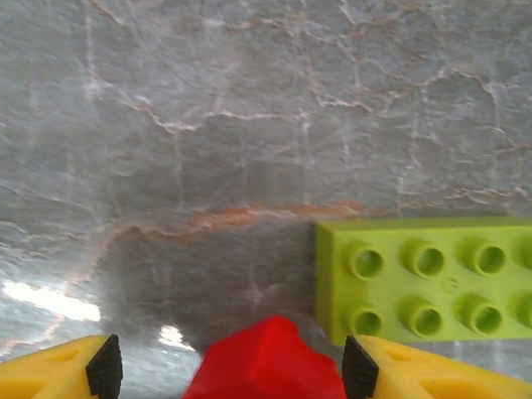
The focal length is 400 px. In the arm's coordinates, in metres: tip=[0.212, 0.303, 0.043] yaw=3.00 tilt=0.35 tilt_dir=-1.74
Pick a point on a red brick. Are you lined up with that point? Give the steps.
Red brick: pixel (271, 395)
Where the gripper would land: (230, 308)
Offset right in the image ≈ 0.009 m
Offset up in the image ≈ -0.010 m
Image right, in the arm's axes = (cos(yaw), sin(yaw)) = (cos(3.00), sin(3.00)) = (-0.990, 0.141)
Image up, in the arm's axes = (-sin(yaw), cos(yaw)) = (-0.141, -0.990)
Move = offset right × image right + offset up × image up = 0.009 × (-0.990, 0.141) + (-0.010) × (-0.141, -0.990) = (-0.007, 0.011) m
Target = tip + move = (0.212, 0.303) + (-0.007, 0.011) = (0.205, 0.314) m
Length of the move = √((-0.007)² + 0.011²) = 0.013 m
Lined up (within 0.02 m)? 0.013 < 0.02, so yes
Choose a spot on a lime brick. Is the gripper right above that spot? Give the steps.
Lime brick: pixel (436, 279)
Where the gripper would land: (230, 308)
Offset right in the image ≈ 0.053 m
Offset up in the image ≈ 0.015 m
Image right, in the arm's axes = (cos(yaw), sin(yaw)) = (cos(3.00), sin(3.00)) = (-0.990, 0.141)
Image up, in the arm's axes = (-sin(yaw), cos(yaw)) = (-0.141, -0.990)
Move = offset right × image right + offset up × image up = 0.053 × (-0.990, 0.141) + 0.015 × (-0.141, -0.990) = (-0.055, -0.007) m
Target = tip + move = (0.212, 0.303) + (-0.055, -0.007) = (0.157, 0.296) m
Length of the move = √((-0.055)² + (-0.007)²) = 0.055 m
Lined up (within 0.02 m)? 0.055 ≥ 0.02, so no
